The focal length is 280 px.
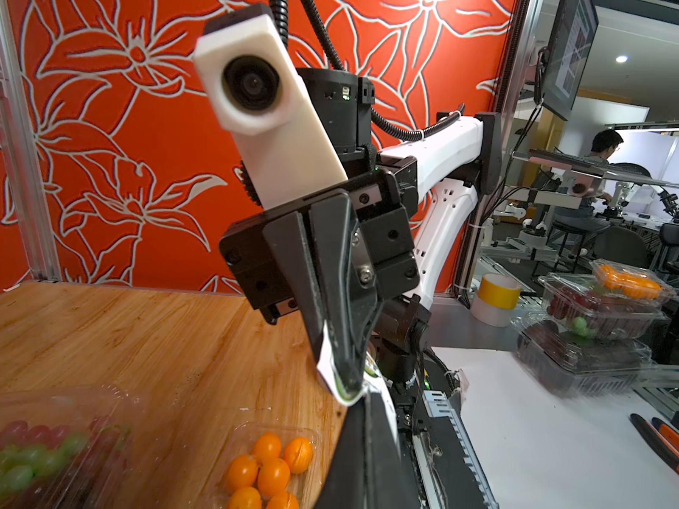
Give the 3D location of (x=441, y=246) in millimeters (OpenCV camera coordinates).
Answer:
(156, -11, 421)

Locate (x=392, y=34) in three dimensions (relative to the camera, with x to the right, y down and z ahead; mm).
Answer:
(115, -444, 595)

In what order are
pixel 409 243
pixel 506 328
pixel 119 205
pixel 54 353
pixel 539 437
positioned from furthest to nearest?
pixel 119 205
pixel 506 328
pixel 54 353
pixel 539 437
pixel 409 243

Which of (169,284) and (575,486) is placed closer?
(575,486)

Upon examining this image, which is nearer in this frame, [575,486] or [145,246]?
[575,486]

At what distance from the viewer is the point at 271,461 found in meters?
0.321

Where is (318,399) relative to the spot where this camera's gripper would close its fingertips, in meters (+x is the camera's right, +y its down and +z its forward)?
(-0.037, 0.155, 0.341)

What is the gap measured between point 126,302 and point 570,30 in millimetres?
1001

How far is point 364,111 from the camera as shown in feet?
0.750

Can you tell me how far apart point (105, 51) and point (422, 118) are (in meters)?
0.670

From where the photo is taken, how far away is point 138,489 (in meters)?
0.320

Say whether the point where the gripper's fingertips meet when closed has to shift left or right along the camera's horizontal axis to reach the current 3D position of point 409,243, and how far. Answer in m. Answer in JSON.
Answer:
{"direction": "right", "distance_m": 0.033}

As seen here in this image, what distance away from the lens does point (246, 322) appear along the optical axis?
0.600m

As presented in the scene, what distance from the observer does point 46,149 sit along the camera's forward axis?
655 mm

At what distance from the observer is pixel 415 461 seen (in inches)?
14.43

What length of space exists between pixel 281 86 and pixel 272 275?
0.093 meters

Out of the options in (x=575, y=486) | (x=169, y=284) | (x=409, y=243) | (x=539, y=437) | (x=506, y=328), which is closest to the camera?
(x=409, y=243)

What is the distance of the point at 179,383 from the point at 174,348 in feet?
0.279

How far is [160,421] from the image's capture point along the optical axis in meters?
0.391

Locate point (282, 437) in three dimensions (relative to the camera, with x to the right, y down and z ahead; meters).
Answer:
(-0.070, 0.215, 0.371)

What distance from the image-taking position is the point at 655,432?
15.87 inches

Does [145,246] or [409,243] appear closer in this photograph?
[409,243]

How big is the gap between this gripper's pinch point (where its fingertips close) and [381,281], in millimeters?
75

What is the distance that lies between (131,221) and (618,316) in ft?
3.359

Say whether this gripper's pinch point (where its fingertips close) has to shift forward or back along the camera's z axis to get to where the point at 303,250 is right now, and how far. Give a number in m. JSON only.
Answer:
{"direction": "forward", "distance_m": 0.036}

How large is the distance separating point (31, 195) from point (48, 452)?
0.626 meters

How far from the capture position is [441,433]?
39.7cm
